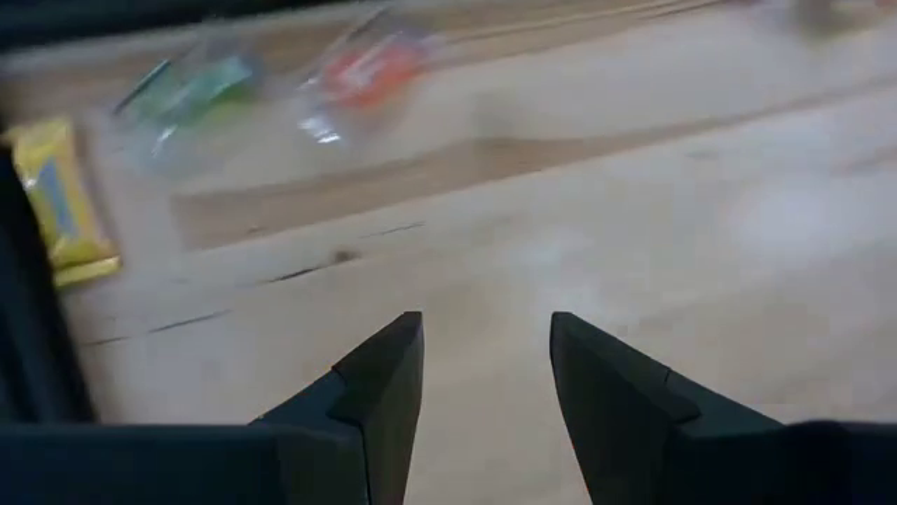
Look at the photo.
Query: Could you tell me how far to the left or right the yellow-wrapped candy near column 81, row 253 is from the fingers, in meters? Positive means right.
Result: -0.162
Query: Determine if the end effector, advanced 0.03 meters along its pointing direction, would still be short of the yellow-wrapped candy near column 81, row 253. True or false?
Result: true
